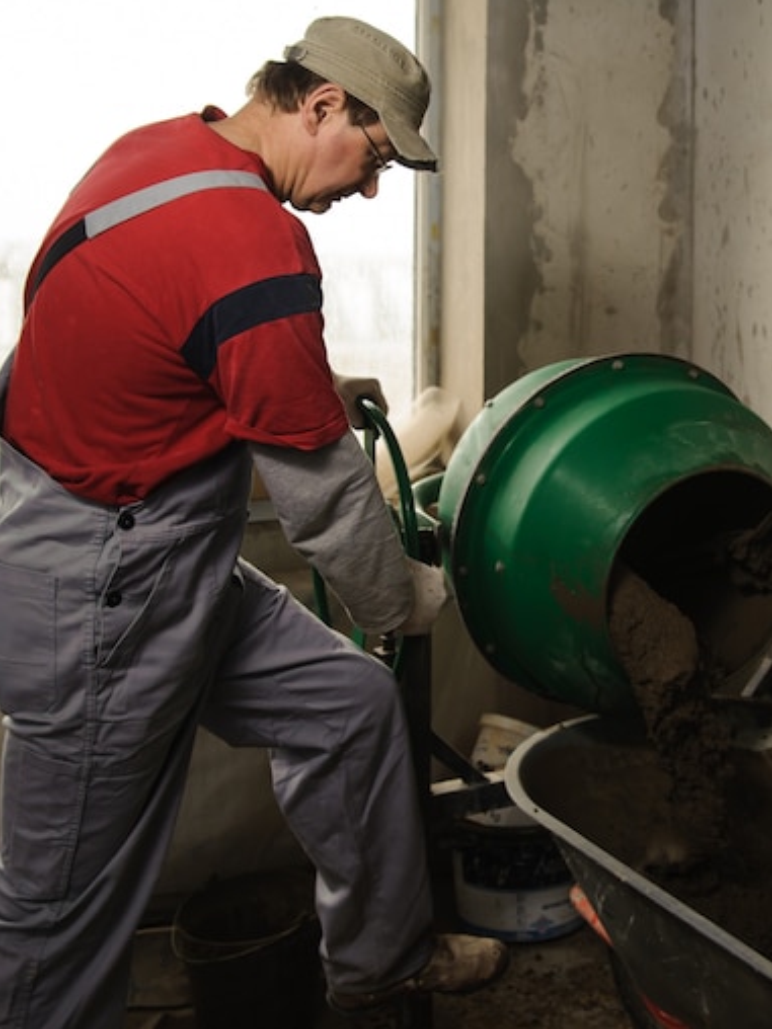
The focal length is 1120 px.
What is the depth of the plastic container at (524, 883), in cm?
217.4
